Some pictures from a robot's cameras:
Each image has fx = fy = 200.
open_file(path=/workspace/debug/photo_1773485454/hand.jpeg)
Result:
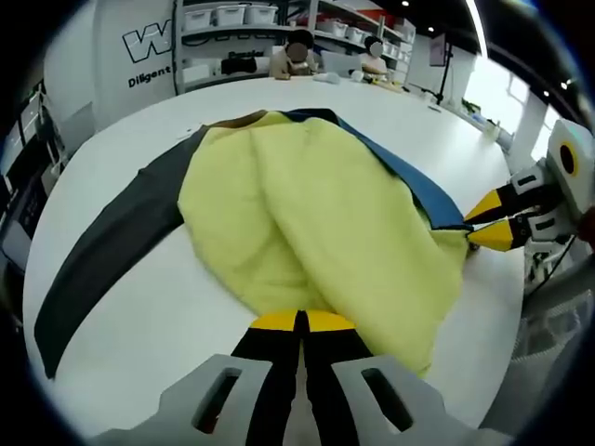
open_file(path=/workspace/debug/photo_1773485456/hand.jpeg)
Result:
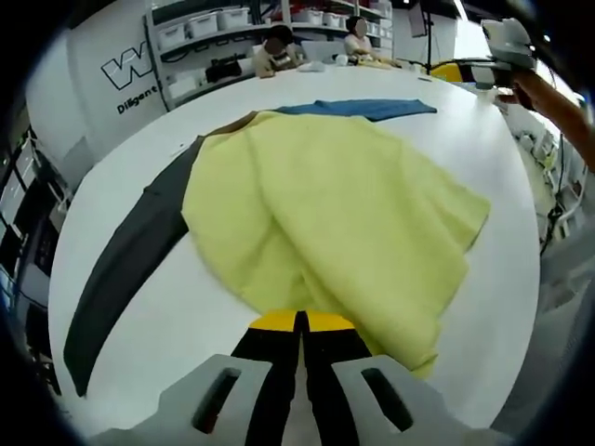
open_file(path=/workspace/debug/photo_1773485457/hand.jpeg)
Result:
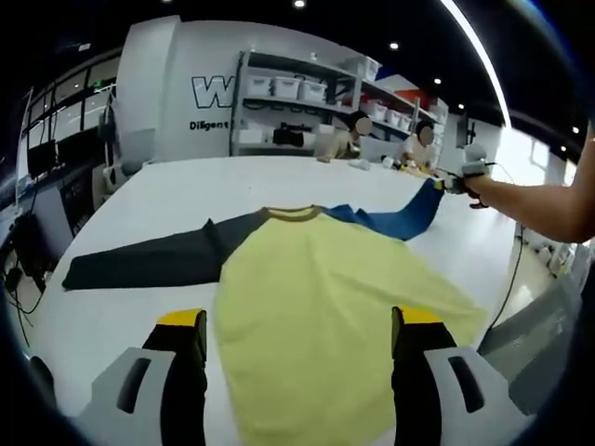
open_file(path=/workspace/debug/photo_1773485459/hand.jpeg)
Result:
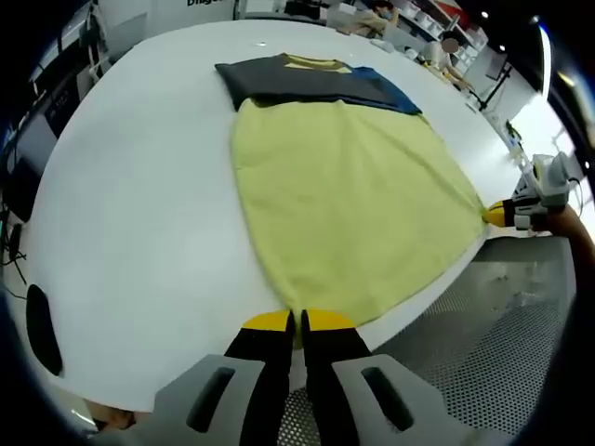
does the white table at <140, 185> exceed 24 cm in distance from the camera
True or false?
False.
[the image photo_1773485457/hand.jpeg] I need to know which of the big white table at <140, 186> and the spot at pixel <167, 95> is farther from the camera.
The spot at pixel <167, 95>.
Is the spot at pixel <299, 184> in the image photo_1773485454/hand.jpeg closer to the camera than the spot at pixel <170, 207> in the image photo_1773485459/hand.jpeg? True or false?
False.
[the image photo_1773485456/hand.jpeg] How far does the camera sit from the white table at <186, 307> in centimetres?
12.8 cm.
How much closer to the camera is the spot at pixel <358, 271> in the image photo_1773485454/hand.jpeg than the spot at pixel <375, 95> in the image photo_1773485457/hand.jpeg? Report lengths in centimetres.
258.8 cm.
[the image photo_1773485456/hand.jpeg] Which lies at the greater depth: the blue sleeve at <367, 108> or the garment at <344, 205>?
The blue sleeve.
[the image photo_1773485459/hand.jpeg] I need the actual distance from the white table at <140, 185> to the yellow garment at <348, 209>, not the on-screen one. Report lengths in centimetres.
18.9 cm.
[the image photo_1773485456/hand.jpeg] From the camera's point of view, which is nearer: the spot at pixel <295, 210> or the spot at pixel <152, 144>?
The spot at pixel <295, 210>.
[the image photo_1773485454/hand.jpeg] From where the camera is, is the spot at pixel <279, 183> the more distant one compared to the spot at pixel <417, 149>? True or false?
False.
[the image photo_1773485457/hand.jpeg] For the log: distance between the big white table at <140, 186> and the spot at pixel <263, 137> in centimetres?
172.3 cm.
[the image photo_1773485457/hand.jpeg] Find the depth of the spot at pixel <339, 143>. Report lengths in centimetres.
185.5 cm.
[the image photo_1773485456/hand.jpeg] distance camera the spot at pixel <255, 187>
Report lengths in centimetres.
19.0 cm.
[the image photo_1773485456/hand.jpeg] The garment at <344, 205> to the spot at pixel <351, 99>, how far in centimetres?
37.7 cm.
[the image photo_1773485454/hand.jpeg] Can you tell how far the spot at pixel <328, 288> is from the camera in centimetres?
11.2 cm.
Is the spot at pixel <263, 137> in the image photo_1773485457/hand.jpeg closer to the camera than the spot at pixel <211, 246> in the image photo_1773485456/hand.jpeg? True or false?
False.
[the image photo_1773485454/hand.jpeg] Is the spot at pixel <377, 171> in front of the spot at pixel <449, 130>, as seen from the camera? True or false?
True.
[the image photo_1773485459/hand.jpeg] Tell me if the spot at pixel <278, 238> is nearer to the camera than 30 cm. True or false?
True.
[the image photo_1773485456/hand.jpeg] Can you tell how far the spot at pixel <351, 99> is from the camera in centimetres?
39.7 cm.
